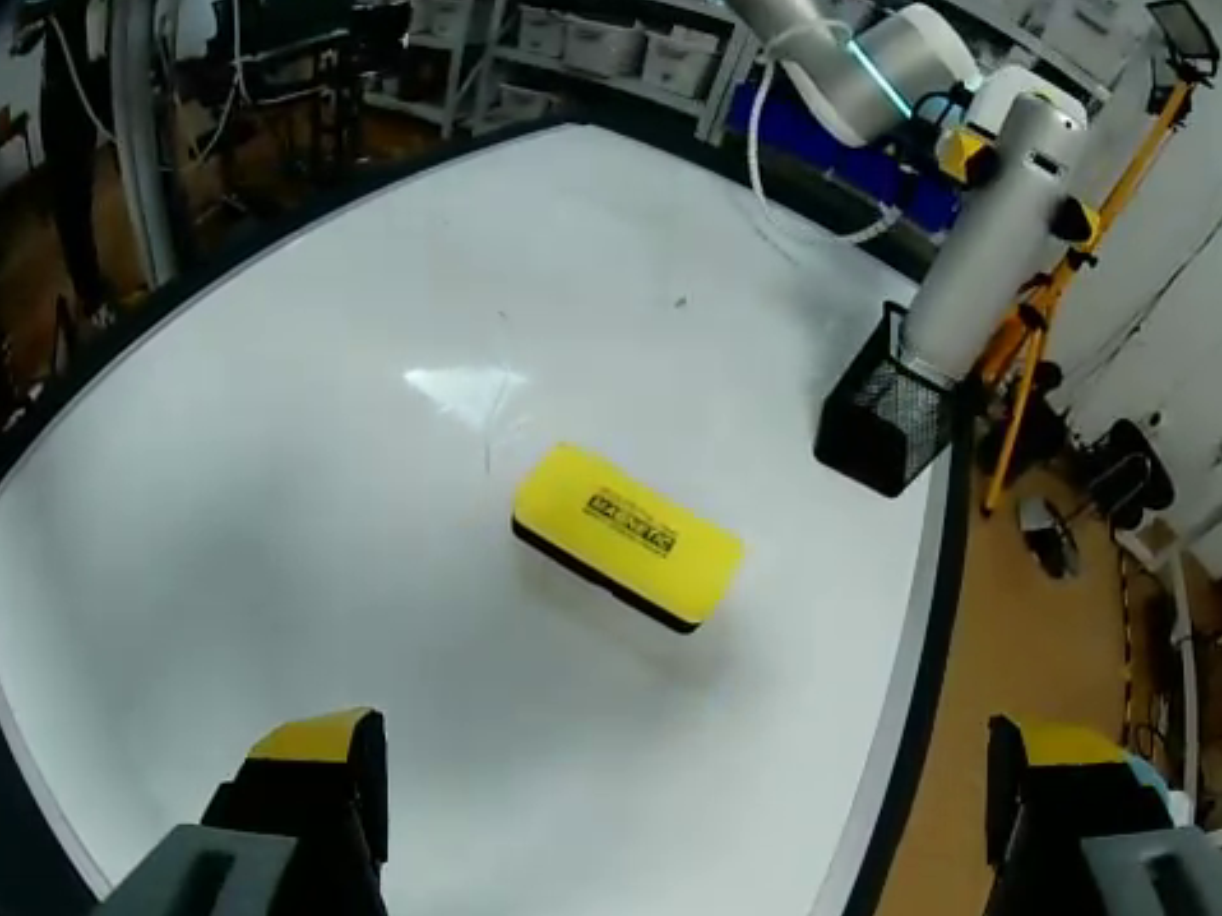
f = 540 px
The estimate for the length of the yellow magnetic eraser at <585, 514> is 4 inches.
